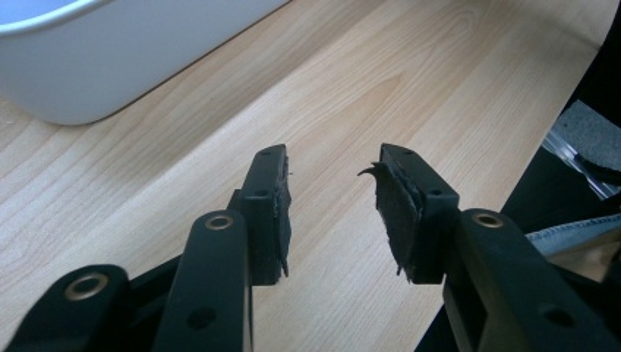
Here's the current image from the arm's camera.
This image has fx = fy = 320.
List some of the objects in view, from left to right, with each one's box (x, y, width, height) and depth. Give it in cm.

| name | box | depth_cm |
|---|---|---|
| white plastic bin | [0, 0, 287, 125] | 13.1 |
| gray fabric | [552, 101, 69, 69] | 126.8 |

